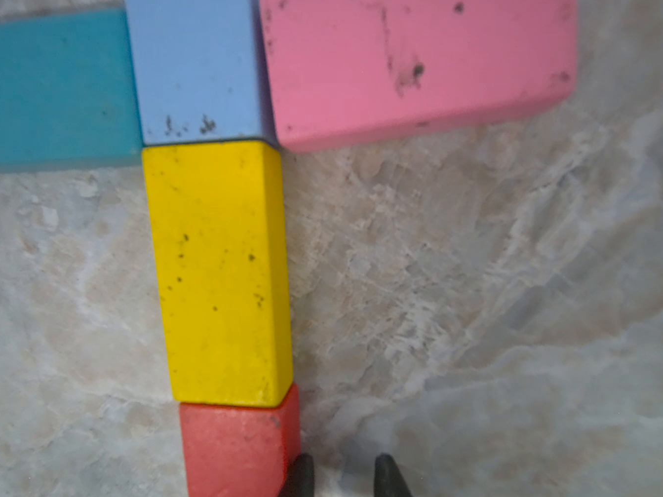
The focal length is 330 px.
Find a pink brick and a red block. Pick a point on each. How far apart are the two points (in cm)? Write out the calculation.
Pink brick: at (389, 63), depth ≈ 6.7 cm
Red block: at (241, 443), depth ≈ 8.7 cm
Difference across the image ≈ 8.8 cm
Depth difference = 8.7 - 6.7 = 2.0 cm
Total distance = sqrt(difference across the image^2 + depth difference^2) = sqrt(8.8^2 + 2.0^2) = 9.0 cm
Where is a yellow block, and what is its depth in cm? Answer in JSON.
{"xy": [215, 186], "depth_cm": 7.7}
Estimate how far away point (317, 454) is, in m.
0.102
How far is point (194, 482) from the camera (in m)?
0.092
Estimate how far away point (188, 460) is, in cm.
9.1
